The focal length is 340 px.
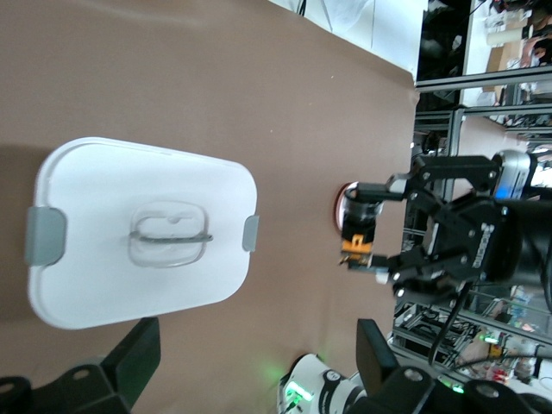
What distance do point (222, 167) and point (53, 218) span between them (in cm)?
24.2

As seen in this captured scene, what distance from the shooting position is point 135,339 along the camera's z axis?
12.7cm

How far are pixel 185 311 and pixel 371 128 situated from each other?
837 millimetres

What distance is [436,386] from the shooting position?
102 mm

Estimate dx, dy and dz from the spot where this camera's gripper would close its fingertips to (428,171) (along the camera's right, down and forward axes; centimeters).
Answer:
(14.9, -9.9, 14.6)

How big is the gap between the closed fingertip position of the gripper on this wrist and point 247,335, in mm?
725

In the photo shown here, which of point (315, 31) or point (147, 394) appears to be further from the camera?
point (315, 31)

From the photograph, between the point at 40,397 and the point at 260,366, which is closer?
the point at 40,397

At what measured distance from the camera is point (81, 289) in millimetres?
402

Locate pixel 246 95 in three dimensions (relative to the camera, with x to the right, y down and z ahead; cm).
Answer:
(-7.2, -25.4, 73.5)

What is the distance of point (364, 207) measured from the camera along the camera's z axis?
0.325 m

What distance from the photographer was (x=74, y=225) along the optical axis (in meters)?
0.387

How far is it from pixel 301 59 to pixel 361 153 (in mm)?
400

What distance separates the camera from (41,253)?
36.5cm

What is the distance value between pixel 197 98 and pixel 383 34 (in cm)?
79.3

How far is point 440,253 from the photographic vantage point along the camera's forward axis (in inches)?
12.25

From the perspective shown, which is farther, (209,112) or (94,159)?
(209,112)

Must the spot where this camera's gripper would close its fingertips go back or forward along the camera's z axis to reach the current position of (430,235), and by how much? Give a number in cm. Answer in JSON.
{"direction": "forward", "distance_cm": 15.1}

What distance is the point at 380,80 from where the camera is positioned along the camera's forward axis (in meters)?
1.144

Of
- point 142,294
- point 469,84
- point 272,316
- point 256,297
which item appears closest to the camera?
point 142,294

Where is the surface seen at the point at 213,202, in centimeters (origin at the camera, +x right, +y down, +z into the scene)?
(-10.3, -1.3, 52.7)

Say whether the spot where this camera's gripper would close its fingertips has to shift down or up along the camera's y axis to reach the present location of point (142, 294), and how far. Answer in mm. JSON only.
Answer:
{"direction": "down", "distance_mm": 54}

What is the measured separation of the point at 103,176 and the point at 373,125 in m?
0.951

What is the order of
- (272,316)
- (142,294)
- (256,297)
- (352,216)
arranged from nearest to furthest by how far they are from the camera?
(352,216)
(142,294)
(256,297)
(272,316)

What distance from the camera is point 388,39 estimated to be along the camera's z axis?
115.0 centimetres

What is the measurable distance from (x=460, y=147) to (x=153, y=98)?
182.4 centimetres

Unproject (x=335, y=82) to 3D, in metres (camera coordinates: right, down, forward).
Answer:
(0.165, -0.371, 0.963)
